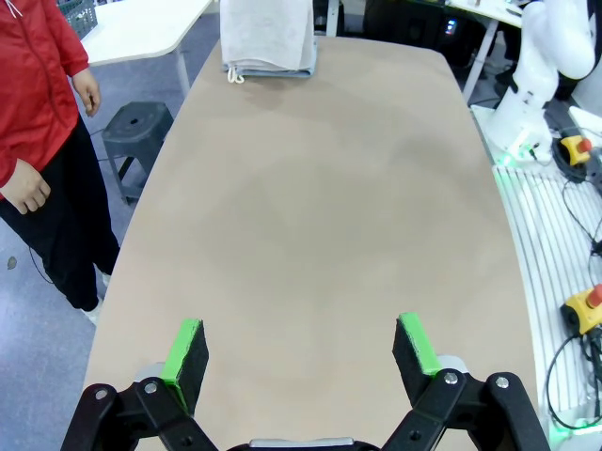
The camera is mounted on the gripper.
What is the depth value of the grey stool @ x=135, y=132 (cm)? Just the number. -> 126.2
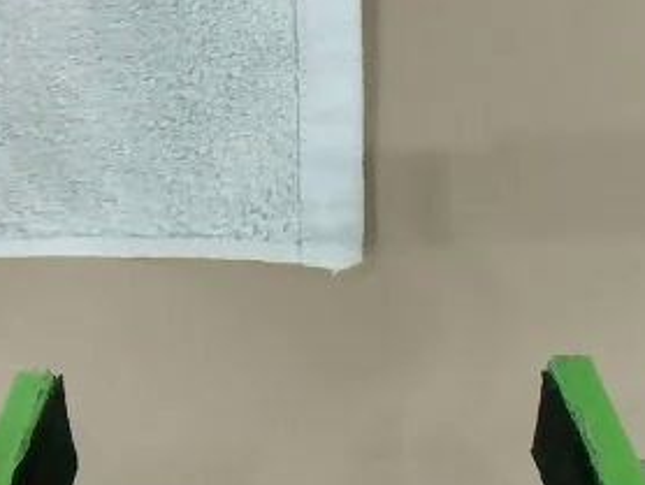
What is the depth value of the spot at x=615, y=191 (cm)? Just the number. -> 21.8
